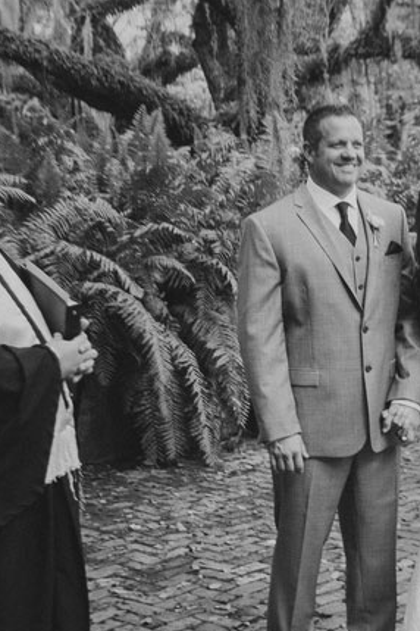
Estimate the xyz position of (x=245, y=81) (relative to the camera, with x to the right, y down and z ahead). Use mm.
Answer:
(292, -1903, 9014)

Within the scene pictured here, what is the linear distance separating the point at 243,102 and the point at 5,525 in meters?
6.56

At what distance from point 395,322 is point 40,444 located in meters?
1.36

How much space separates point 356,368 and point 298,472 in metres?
0.39

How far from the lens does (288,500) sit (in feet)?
12.3

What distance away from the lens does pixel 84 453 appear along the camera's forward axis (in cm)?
768

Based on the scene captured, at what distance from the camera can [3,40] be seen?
9107 millimetres

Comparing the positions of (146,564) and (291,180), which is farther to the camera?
(291,180)

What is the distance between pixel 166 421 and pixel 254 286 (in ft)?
12.8

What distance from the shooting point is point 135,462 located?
7.76 meters

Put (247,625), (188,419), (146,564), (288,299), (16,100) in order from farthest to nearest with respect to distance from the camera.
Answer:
1. (16,100)
2. (188,419)
3. (146,564)
4. (247,625)
5. (288,299)

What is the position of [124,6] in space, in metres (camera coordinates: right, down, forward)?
(-0.92, -3.30, 11.87)

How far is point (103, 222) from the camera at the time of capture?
25.7 feet

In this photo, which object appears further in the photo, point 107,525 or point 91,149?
point 91,149

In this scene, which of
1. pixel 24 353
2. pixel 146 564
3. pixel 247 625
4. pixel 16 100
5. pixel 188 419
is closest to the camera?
pixel 24 353

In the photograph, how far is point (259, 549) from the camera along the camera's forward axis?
5.87 m

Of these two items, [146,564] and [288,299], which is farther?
[146,564]

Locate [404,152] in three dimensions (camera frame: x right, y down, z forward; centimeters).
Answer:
(208, -174, 1176)

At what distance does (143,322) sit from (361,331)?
3543 mm

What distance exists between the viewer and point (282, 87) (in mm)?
9121

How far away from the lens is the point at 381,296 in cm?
379

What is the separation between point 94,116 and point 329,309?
617 cm

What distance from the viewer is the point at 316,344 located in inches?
146
